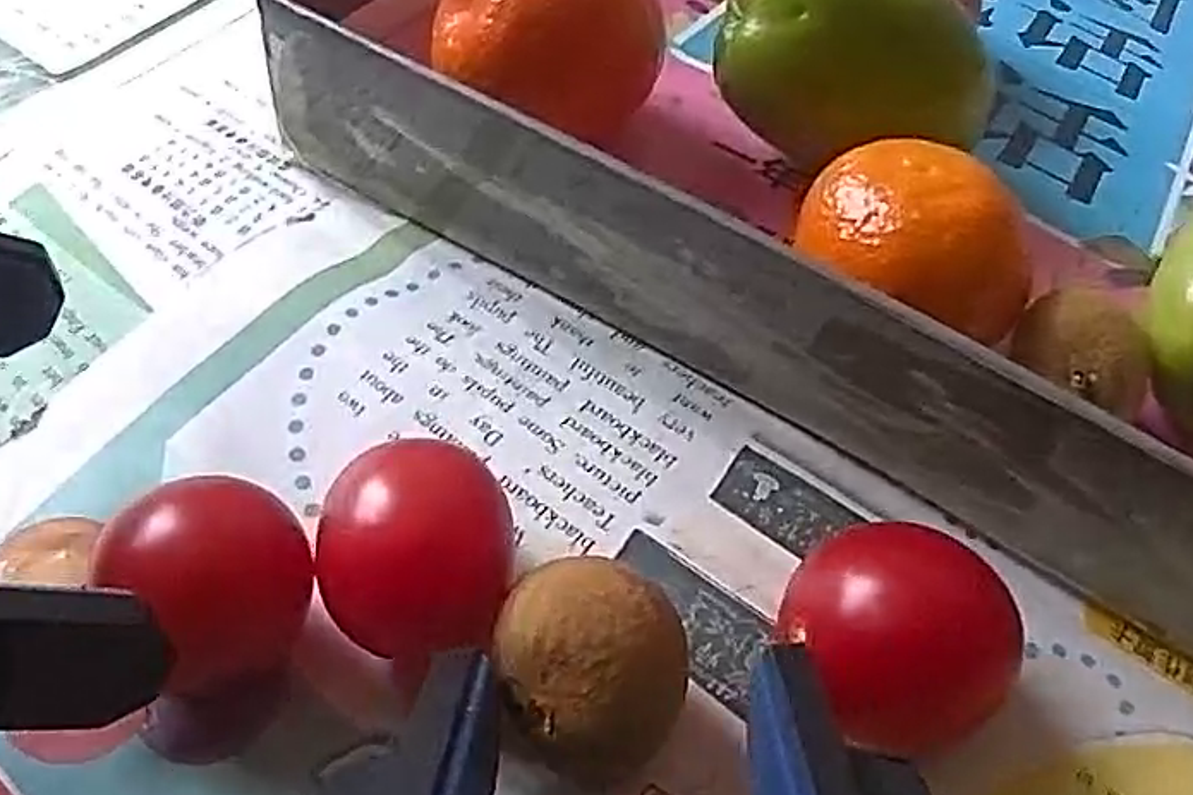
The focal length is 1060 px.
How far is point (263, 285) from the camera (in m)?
0.18
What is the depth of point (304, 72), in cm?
18.4
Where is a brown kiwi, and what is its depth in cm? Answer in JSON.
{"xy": [591, 643], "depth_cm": 12.2}
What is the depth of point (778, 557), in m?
0.16
